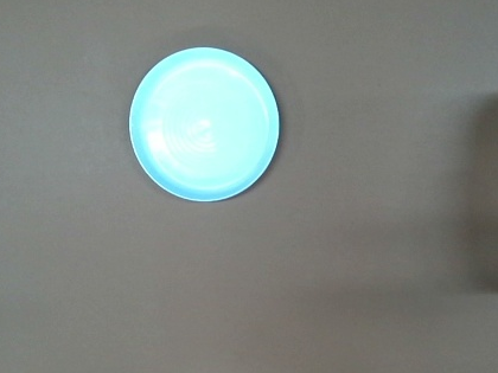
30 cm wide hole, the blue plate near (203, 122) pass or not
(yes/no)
yes
